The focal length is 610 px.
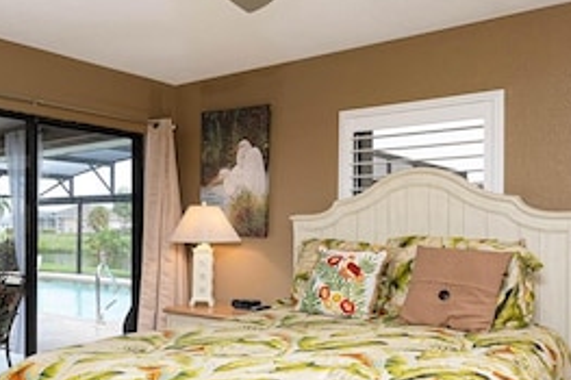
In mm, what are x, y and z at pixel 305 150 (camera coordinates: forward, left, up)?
(4106, -112, 244)

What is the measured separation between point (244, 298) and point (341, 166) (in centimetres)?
120

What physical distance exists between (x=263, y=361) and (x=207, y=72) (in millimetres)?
3033

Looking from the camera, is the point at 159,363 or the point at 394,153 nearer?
the point at 159,363

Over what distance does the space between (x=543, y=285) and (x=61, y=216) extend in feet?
9.70

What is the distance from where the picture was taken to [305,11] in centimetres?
333

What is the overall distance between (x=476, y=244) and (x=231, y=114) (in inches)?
81.7

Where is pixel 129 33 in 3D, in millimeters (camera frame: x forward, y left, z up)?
(3622, 936, 910)

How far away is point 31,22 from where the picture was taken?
11.1 feet

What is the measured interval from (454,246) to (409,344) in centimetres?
94

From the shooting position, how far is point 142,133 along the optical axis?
4.54m

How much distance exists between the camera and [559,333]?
10.0ft

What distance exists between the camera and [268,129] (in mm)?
4255

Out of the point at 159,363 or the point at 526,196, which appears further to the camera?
the point at 526,196

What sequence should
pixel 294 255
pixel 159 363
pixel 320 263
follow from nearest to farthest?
pixel 159 363
pixel 320 263
pixel 294 255

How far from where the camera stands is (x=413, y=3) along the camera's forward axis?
3.23m

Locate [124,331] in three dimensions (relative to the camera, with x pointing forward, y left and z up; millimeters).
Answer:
(4375, 1203, -1055)

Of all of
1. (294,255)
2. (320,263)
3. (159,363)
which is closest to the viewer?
(159,363)

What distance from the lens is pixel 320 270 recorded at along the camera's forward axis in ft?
10.6

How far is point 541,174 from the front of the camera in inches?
129

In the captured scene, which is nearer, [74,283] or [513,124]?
[513,124]

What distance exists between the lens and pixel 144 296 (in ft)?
14.2

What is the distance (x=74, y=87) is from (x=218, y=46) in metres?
1.02
